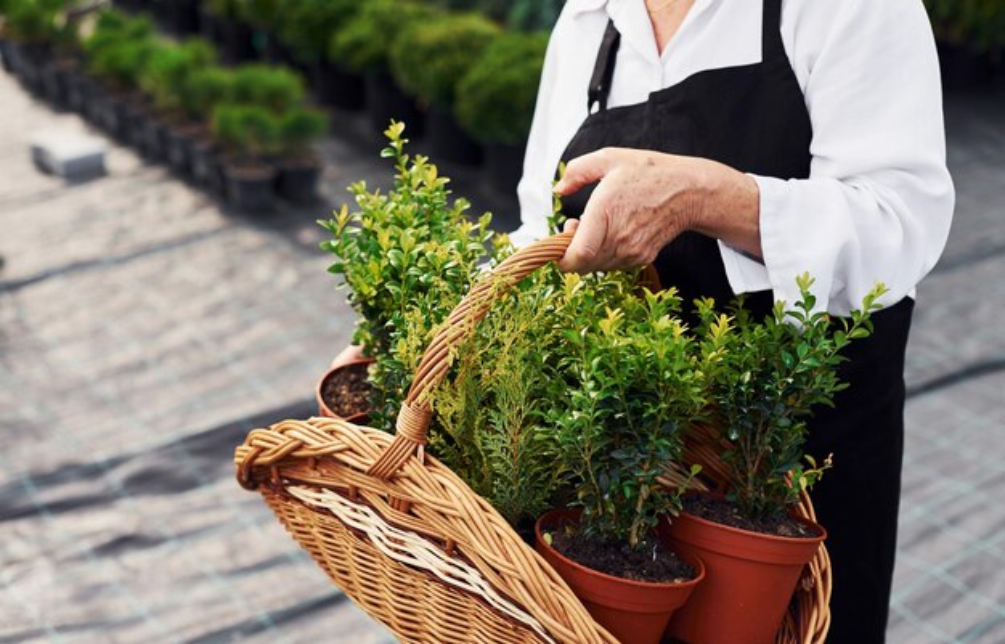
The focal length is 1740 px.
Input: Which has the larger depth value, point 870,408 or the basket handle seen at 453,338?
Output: point 870,408
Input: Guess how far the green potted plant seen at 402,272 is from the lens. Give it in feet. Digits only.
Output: 5.3
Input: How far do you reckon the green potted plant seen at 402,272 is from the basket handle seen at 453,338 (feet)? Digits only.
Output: 0.6
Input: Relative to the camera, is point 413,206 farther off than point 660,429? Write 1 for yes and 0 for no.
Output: 1
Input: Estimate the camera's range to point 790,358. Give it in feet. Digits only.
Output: 4.9
